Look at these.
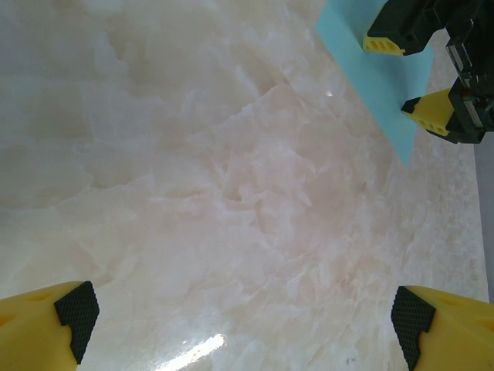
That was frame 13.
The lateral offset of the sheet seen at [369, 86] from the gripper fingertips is 127 mm to the right.
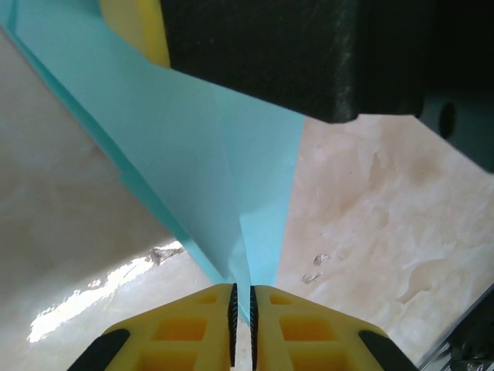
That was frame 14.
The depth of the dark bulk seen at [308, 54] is 48 mm.
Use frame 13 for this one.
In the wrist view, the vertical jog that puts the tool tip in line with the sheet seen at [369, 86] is 30 mm up.
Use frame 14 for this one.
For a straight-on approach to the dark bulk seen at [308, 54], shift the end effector 10 mm to the right and 70 mm up.
